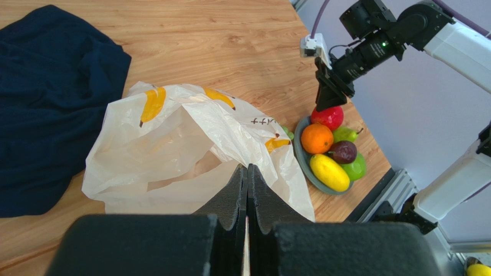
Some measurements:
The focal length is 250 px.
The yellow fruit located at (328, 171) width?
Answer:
56 mm, roughly.
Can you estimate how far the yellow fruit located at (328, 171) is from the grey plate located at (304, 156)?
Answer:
Estimated: 68 mm.
